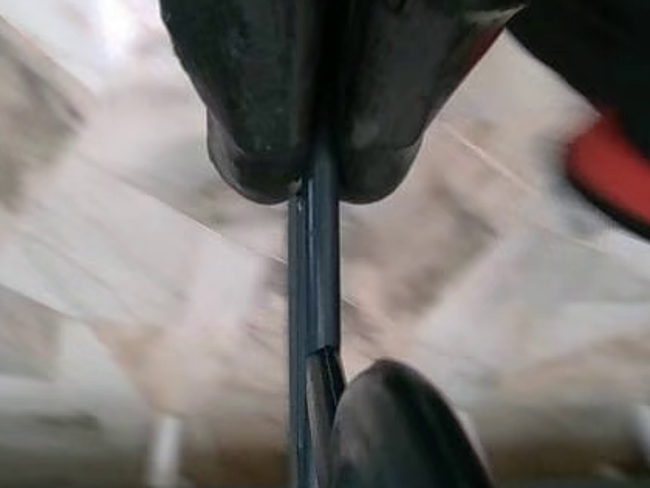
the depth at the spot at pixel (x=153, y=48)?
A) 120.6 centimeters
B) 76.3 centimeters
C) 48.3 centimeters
B)
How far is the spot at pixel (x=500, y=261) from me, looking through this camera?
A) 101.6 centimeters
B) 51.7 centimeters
A)
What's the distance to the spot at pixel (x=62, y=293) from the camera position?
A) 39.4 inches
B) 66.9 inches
A)
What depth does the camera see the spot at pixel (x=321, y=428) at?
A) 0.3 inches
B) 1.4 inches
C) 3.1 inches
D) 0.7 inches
C)
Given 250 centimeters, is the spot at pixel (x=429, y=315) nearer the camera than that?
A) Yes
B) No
A)
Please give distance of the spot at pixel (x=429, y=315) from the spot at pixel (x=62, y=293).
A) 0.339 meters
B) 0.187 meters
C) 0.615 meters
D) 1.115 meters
C)
